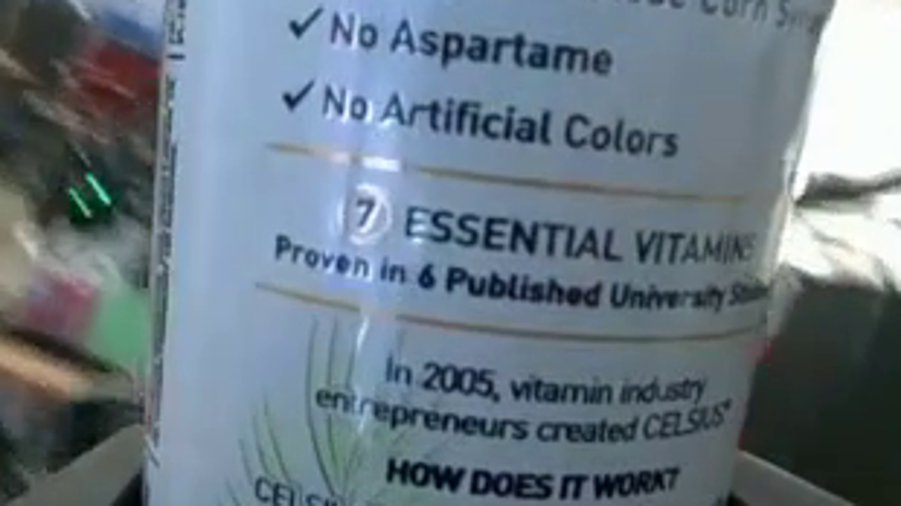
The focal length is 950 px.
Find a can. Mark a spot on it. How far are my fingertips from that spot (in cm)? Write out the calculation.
Where the fingertips would meet: at (419, 472), depth: about 11.0 cm
Can: at (486, 271), depth: about 6.3 cm
Ahead = object depth - fingertip depth = 6.3 - 11.0 = -4.7 cm
Right of the fingertips: about 0.0 cm
Down from the fingertips: about -2.1 cm
Distance = sqrt(ahead^2 + right^2 + down^2) = sqrt((-4.7)^2 + 0.0^2 + (-2.1)^2) = 5.1 cm
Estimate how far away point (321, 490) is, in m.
0.068
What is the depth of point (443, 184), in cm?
6.2
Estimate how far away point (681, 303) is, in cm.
6.6
